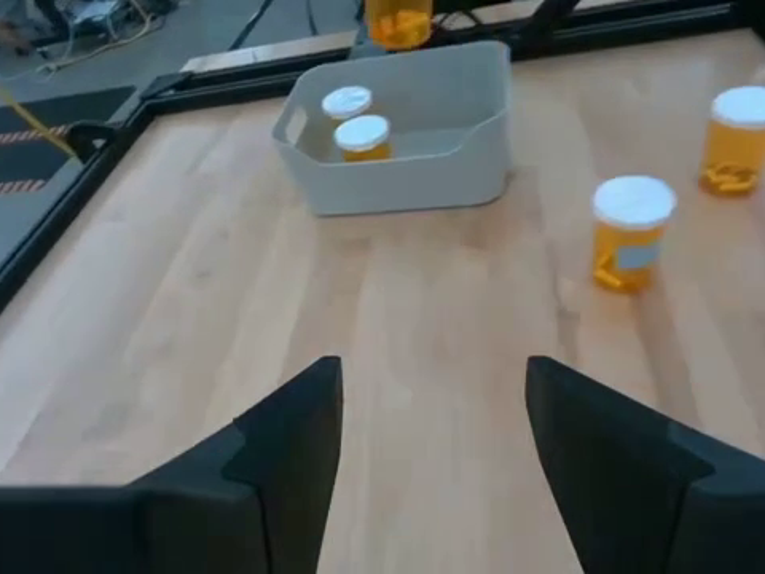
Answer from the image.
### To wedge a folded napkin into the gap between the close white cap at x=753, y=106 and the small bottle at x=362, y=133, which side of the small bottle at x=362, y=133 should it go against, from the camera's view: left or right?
right

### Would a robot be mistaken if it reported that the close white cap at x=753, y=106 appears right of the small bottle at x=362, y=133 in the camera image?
no

